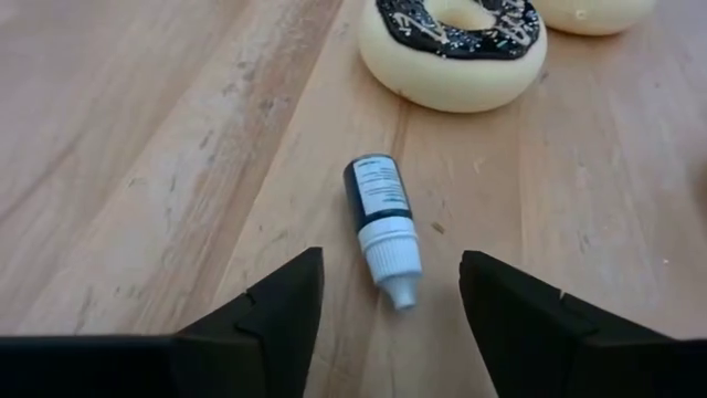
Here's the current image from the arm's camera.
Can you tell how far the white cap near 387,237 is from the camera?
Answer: 4.1 inches
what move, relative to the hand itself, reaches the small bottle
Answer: Left by 0.1 inches, up by 0.7 inches, forward by 0.2 inches
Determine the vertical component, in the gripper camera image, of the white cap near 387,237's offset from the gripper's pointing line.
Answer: Up by 0.4 inches
